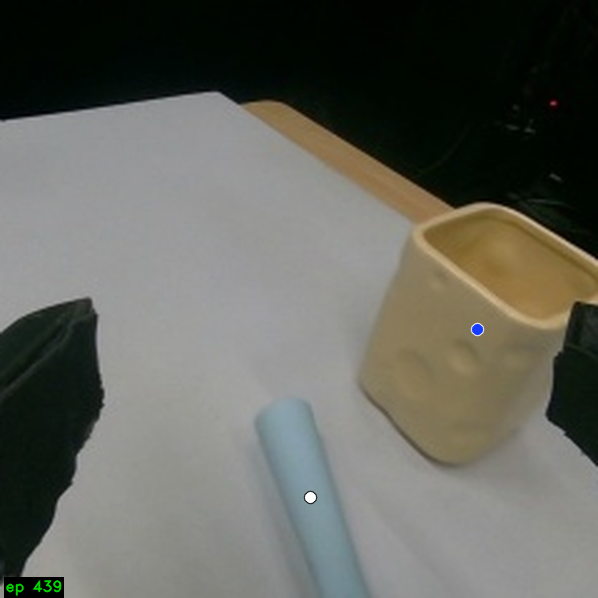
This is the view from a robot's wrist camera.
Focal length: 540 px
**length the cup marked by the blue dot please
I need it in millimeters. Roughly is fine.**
131

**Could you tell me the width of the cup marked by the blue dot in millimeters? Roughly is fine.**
79

